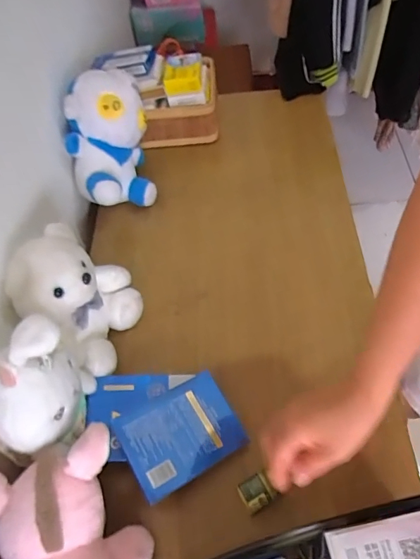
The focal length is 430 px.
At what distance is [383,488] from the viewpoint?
539mm

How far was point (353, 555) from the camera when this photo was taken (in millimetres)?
386

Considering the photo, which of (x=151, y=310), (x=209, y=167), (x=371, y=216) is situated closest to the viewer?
(x=151, y=310)

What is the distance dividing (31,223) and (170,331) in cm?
31.1

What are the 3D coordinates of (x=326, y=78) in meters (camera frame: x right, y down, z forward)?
(0.288, -0.494, 1.058)

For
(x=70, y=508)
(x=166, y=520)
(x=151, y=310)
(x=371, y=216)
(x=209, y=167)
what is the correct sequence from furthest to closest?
(x=371, y=216) > (x=209, y=167) > (x=151, y=310) > (x=166, y=520) > (x=70, y=508)

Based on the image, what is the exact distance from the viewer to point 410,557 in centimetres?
38.0

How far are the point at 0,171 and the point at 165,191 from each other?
3.334 feet

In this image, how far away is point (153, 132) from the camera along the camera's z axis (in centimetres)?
94.6

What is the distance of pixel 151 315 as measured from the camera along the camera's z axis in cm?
73.3

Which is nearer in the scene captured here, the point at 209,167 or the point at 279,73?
the point at 209,167

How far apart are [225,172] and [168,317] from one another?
362 mm

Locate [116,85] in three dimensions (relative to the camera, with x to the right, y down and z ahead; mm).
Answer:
(-172, -360, 819)

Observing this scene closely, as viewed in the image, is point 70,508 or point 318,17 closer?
point 70,508

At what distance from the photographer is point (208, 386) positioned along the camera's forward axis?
2.009 ft

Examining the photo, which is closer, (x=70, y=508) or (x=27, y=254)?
(x=70, y=508)

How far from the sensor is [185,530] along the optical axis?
552 millimetres

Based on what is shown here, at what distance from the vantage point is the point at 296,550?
48.6 cm

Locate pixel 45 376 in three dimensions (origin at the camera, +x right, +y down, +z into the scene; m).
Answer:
(-0.181, 0.107, 0.477)

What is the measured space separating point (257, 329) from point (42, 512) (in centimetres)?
43.7

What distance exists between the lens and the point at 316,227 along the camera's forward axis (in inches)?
30.94

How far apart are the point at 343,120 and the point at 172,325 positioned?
100.3 cm

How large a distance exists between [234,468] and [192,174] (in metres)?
0.604
